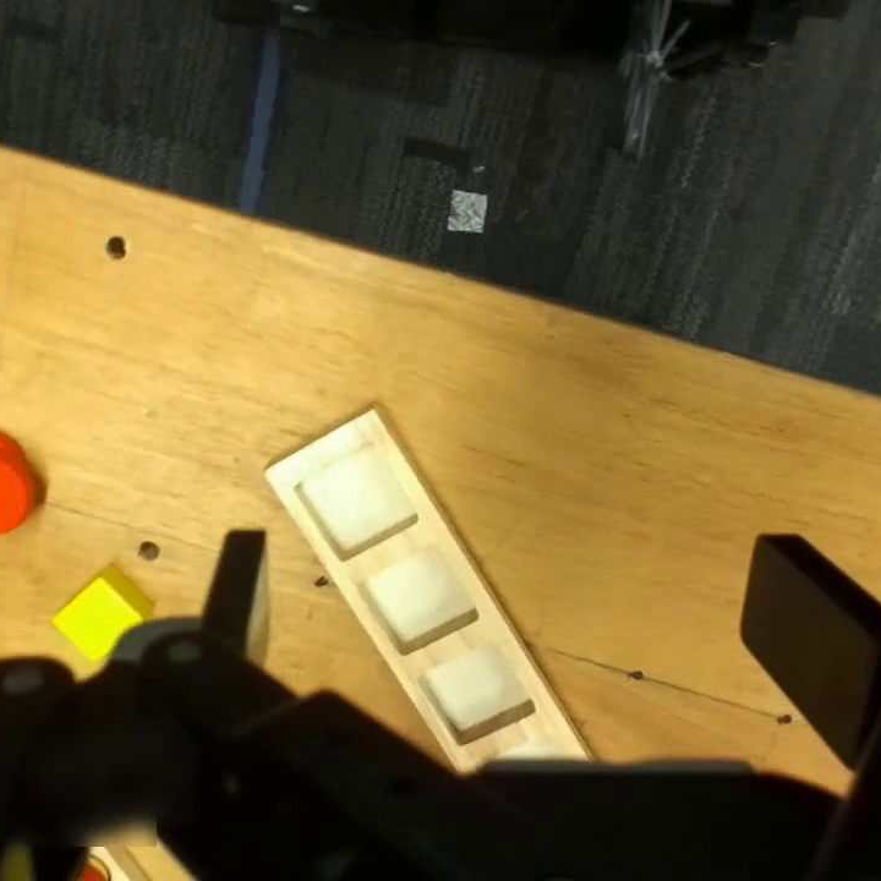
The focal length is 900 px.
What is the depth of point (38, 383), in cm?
37.7
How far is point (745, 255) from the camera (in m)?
1.187
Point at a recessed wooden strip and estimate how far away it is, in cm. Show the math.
Location: (383, 556)
Edges: (375, 645), (484, 577)
Size in pixels = √((484 - 375)² + (645 - 577)²) = 128 px
Physical size ≈ 5.5 cm
Distance from the camera = focal length × physical size / size in pixels = 900 × 5.5 / 128 = 38.7 cm
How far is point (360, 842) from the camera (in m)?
0.080
